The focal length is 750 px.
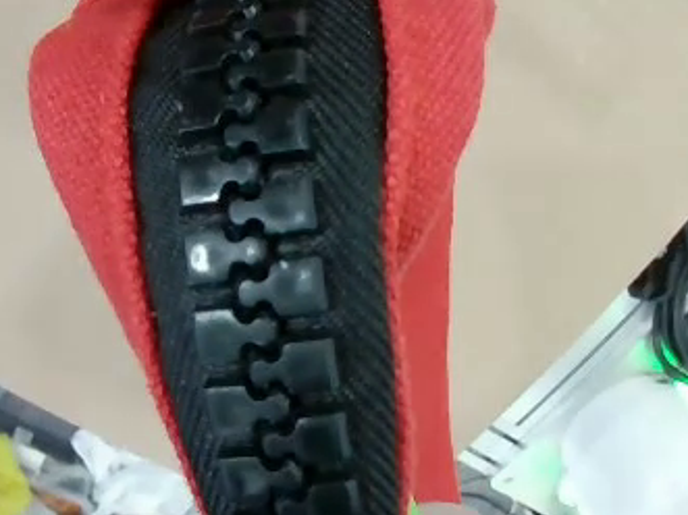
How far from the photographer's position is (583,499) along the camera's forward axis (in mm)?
639

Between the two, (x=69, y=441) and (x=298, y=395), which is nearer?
(x=298, y=395)

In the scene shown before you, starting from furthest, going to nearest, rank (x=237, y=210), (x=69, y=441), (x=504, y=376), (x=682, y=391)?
1. (x=69, y=441)
2. (x=682, y=391)
3. (x=504, y=376)
4. (x=237, y=210)

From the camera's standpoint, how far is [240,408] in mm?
73

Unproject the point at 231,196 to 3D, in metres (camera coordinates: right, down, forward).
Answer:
(-0.011, -0.006, 0.071)

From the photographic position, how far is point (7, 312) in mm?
398

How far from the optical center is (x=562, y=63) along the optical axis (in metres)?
0.371

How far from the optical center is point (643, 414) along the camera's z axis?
0.614m

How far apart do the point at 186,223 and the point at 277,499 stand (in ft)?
0.097

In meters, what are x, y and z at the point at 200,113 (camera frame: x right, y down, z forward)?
(-0.014, -0.014, 0.073)

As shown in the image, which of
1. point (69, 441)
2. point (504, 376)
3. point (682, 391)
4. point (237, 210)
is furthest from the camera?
point (69, 441)

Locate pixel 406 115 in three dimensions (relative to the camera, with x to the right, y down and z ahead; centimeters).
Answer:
(0.7, -1.5, 8.0)

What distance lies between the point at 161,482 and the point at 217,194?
1.613m

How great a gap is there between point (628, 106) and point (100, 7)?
0.353m

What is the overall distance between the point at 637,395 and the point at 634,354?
37mm

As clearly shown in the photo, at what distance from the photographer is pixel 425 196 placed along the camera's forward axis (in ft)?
0.292

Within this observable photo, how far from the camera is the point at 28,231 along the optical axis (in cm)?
37.8

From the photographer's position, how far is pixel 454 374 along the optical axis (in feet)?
1.498

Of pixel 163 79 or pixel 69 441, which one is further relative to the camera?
pixel 69 441

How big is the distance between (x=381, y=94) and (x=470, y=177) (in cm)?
32.4

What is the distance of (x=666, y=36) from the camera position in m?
0.369

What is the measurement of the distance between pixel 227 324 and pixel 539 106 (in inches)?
13.38
